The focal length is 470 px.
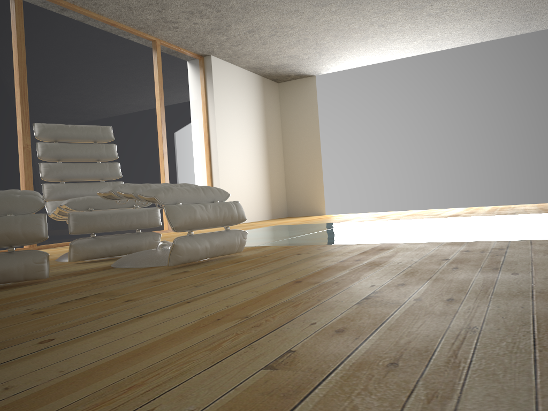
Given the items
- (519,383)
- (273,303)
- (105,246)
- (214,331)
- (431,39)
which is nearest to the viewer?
(519,383)

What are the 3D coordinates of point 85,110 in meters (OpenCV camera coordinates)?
(-1.96, -0.84, 4.93)

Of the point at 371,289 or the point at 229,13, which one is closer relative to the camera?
the point at 371,289

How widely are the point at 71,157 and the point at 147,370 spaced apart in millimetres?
2958

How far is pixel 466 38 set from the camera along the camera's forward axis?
686 centimetres

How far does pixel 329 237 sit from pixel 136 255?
4.76ft

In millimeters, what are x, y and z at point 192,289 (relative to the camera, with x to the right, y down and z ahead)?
(-276, 335, 1615)

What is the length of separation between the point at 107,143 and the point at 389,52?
444 centimetres

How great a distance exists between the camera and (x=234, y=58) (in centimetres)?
703

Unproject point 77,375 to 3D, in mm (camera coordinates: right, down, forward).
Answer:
(-340, 320, 823)

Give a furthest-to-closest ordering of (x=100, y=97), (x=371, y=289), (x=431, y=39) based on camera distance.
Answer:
(x=431, y=39)
(x=100, y=97)
(x=371, y=289)

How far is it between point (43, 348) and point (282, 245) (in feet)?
6.79

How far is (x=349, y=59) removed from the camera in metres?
7.46

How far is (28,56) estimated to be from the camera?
14.4 feet

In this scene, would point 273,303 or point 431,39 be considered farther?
point 431,39

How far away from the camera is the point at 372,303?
1.22m

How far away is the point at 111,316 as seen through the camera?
4.23 feet

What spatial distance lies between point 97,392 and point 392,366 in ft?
1.53

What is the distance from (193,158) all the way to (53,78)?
2243 mm

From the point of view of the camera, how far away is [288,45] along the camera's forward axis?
6619mm

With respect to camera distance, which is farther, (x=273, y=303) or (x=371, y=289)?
(x=371, y=289)

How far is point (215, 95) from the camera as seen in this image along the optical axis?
6.82 m

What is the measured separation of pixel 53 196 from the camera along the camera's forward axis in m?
3.24
